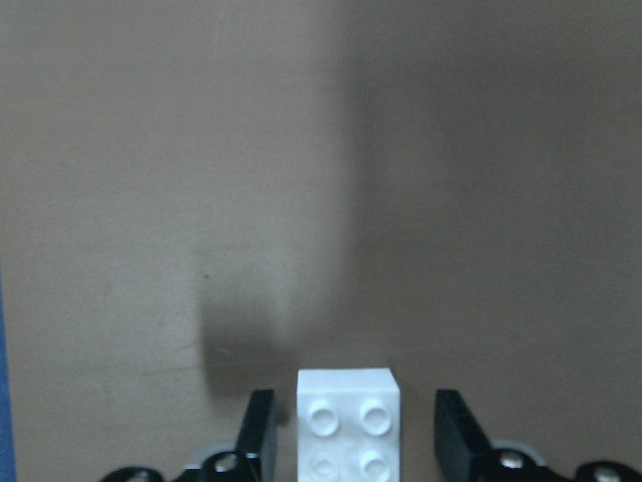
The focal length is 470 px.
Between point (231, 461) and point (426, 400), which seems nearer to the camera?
point (231, 461)

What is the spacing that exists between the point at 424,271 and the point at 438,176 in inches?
1.31

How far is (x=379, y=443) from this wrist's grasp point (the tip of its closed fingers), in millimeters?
16

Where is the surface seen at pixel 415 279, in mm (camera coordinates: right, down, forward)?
(32, 13, 163)

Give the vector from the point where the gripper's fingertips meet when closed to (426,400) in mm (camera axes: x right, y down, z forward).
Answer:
(24, -1, 6)

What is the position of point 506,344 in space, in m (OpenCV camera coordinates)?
(0.065, 0.036, 0.165)

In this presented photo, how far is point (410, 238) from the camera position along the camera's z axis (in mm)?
161

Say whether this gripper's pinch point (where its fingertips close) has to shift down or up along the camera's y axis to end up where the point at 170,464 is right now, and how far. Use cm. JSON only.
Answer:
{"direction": "down", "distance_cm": 2.1}

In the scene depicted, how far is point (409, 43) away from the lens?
15.6cm

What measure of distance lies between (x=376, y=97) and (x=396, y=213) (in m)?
0.040

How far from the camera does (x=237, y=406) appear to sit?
16.5 centimetres

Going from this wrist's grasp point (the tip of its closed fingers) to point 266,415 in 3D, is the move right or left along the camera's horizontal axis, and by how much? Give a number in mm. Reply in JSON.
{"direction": "left", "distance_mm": 30}

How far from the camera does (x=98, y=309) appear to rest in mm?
160

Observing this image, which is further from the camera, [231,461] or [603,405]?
[603,405]

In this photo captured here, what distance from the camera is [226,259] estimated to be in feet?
0.525

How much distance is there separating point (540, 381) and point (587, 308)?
0.031m

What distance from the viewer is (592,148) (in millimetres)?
160

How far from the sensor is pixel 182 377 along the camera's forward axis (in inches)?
6.41

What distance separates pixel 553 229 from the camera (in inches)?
6.39

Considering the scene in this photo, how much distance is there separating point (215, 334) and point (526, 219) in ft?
0.379

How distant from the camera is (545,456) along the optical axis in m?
0.169

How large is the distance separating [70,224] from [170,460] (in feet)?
0.294

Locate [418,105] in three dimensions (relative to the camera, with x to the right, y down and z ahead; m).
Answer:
(0.032, -0.046, 0.158)

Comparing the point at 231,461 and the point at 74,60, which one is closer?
the point at 231,461

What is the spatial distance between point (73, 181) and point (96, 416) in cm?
8.2
